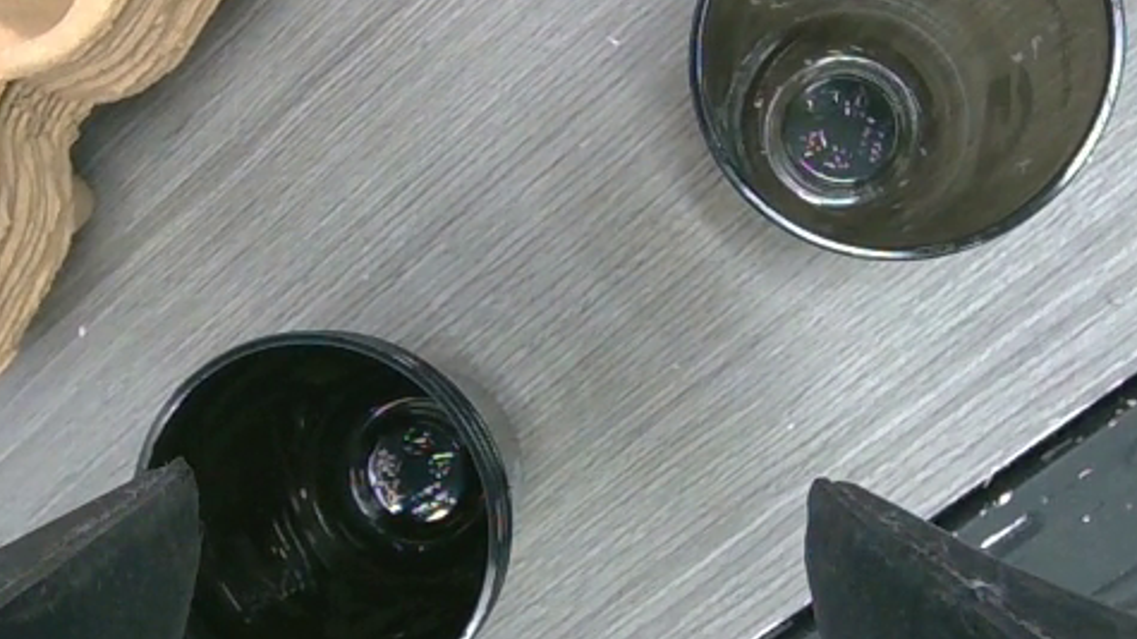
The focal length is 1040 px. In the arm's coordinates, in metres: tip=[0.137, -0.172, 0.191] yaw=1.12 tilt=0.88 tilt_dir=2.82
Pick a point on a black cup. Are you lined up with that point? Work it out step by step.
Black cup: at (336, 448)
Spot straight below the gripper: (595, 430)
Gap right in the image ≈ -0.078 m
Gap up in the image ≈ -0.004 m
Image right, in the arm's axes = (cos(yaw), sin(yaw)) = (cos(1.12), sin(1.12)) = (0.436, 0.900)
Image up, in the arm's axes = (-sin(yaw), cos(yaw)) = (-0.900, 0.436)
Move = gap right × image right + gap up × image up = -0.078 × (0.436, 0.900) + (-0.004) × (-0.900, 0.436) = (-0.030, -0.072) m
Goal = tip + move = (0.137, -0.172) + (-0.030, -0.072) = (0.107, -0.244) m
Length of the move = √((-0.030)² + (-0.072)²) = 0.078 m
Lined up (within 0.02 m)? 0.078 ≥ 0.02, so no
